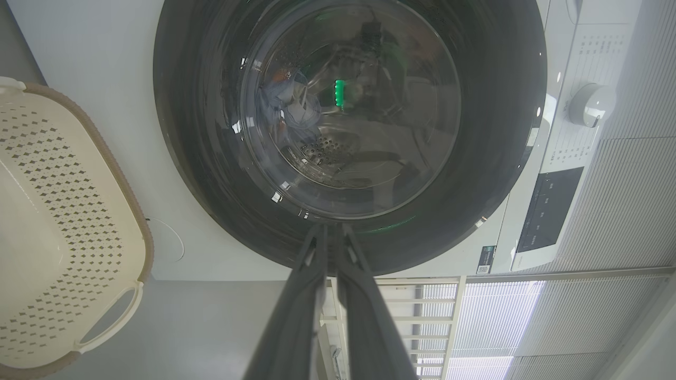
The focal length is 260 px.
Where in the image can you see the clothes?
(288,103)

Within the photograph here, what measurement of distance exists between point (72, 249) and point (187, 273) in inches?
7.46

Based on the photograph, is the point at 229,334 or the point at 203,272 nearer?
the point at 203,272

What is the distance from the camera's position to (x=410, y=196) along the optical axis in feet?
1.288

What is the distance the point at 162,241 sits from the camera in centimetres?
48.0

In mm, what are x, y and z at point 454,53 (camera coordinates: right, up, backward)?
(139, 182, -306)

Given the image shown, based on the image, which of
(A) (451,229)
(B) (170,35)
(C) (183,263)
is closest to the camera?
(B) (170,35)

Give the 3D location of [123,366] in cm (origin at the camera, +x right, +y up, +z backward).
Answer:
(-42.5, -32.2, -47.5)

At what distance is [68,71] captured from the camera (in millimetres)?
337

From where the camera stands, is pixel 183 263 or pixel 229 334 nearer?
pixel 183 263

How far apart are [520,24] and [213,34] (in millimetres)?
342

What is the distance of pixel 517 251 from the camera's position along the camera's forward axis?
1.524 feet

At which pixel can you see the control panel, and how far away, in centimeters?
(548, 209), 43.0 centimeters

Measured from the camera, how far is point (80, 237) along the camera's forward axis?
383mm

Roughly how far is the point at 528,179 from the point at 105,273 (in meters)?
0.675

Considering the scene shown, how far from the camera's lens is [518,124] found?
1.028ft

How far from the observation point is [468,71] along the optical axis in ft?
1.013

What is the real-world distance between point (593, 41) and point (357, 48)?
0.997ft

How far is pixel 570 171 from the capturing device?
0.401 metres
